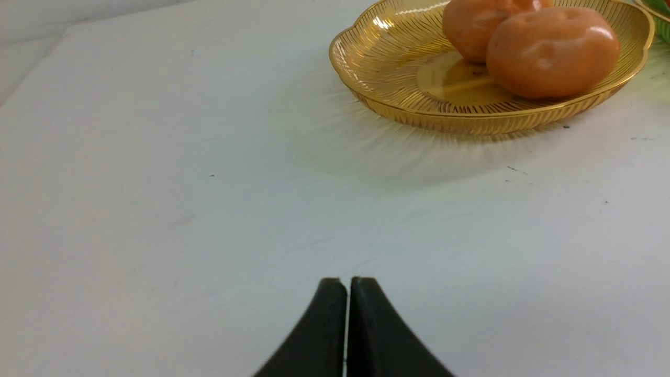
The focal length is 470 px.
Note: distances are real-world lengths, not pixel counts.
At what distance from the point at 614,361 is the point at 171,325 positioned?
229 mm

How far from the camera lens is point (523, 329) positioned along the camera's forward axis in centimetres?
23.8

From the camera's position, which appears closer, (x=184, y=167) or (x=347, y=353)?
(x=347, y=353)

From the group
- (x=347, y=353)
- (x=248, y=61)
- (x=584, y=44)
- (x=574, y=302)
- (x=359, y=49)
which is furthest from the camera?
(x=248, y=61)

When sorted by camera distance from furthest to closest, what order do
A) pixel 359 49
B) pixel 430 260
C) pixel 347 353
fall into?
1. pixel 359 49
2. pixel 430 260
3. pixel 347 353

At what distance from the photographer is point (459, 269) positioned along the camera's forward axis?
0.889ft

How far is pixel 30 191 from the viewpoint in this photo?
0.393m

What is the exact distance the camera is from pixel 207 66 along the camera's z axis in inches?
20.52

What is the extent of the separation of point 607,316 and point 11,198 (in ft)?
1.422

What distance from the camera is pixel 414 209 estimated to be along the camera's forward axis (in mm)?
312

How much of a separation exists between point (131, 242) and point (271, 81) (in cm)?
21.9

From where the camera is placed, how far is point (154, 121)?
1.470 ft

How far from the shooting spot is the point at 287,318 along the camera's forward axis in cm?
26.4

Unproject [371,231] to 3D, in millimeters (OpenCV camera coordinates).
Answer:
(22, 24, 303)

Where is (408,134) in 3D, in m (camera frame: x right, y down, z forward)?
(0.056, -0.048, 0.374)

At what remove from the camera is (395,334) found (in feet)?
0.286

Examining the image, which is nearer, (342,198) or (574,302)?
(574,302)

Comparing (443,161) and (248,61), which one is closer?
(443,161)

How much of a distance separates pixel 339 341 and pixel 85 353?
237 mm

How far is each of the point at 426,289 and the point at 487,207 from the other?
0.248ft

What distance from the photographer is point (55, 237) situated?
1.131 ft

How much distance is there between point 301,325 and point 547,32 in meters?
0.308

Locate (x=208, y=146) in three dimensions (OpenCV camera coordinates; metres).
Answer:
(-0.109, -0.040, 0.403)
